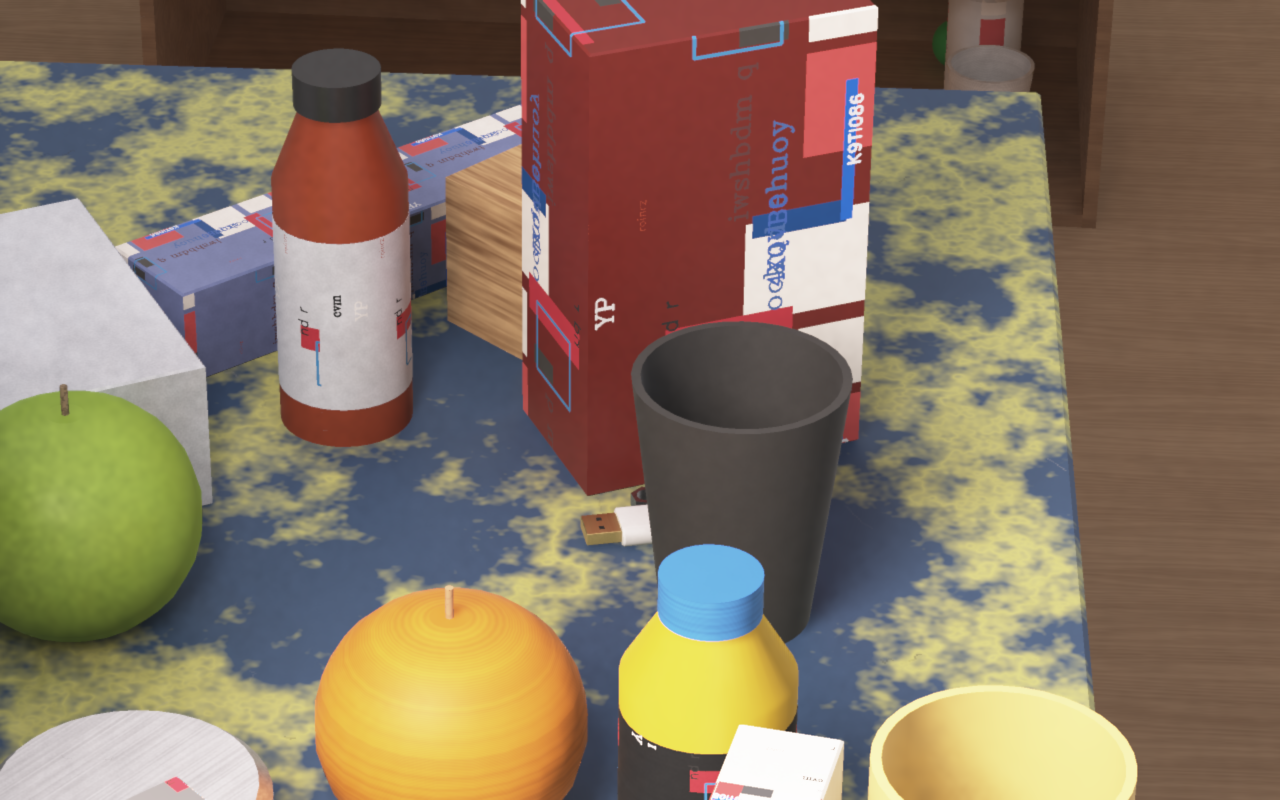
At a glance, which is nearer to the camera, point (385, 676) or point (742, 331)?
point (385, 676)

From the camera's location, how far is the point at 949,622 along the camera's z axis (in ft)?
4.27

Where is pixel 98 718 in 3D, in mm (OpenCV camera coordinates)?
(-162, 95, 1189)

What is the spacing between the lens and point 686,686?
112.2 centimetres

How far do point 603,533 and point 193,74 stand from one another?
393 millimetres

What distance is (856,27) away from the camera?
4.302 ft

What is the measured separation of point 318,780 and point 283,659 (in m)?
0.07

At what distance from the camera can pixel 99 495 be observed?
124.1 centimetres

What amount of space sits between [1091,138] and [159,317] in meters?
1.84

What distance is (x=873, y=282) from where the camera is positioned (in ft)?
4.90

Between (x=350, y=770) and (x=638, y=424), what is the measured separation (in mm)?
165

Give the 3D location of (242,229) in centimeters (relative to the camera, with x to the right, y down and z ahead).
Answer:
(-14.4, -6.2, 144.7)

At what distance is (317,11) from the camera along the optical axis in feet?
11.31

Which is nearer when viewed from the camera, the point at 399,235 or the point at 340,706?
the point at 340,706

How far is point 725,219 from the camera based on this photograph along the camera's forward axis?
1.33 meters

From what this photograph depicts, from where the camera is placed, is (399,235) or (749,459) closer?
(749,459)

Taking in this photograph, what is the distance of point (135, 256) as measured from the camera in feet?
4.69
